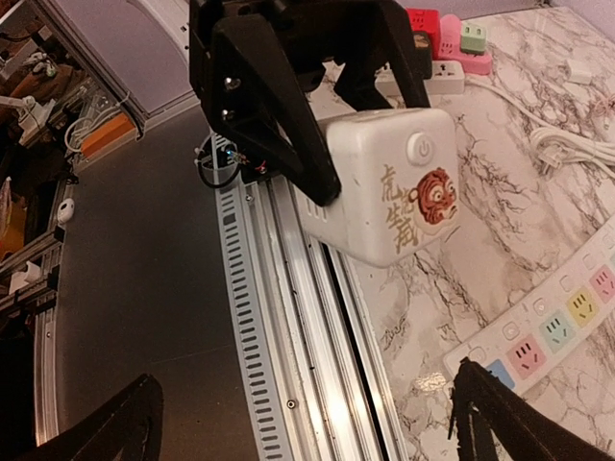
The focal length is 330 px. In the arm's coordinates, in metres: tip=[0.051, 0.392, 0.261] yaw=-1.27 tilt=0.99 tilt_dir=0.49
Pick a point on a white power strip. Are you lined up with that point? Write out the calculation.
White power strip: at (530, 338)
Where the gripper would land if lowered straight down: (370, 394)
Gap right in the image ≈ 0.166 m
Gap up in the image ≈ 0.028 m
Image right, in the arm's axes = (cos(yaw), sin(yaw)) = (cos(-1.27), sin(-1.27)) = (0.296, -0.955)
Image up, in the arm's axes = (-sin(yaw), cos(yaw)) = (0.955, 0.296)
Move = gap right · image right + gap up · image up = 0.166 · (0.296, -0.955) + 0.028 · (0.955, 0.296) = (0.076, -0.150) m
Target = tip + move = (0.051, 0.392) + (0.076, -0.150) = (0.127, 0.242) m
Distance to move = √(0.076² + (-0.150)²) = 0.168 m
Lined up (within 0.02 m)? 0.168 ≥ 0.02, so no
